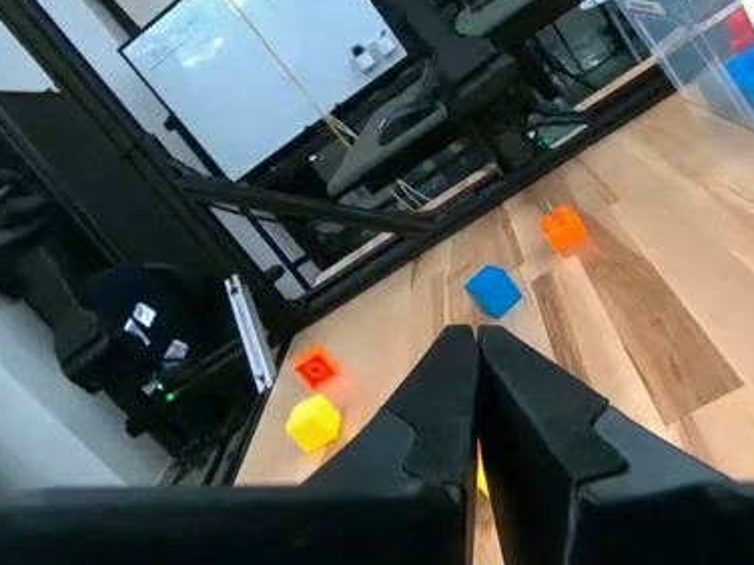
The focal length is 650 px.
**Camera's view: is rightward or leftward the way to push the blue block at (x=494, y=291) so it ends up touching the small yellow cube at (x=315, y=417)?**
leftward

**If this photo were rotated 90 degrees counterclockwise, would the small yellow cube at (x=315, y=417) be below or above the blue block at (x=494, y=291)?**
below

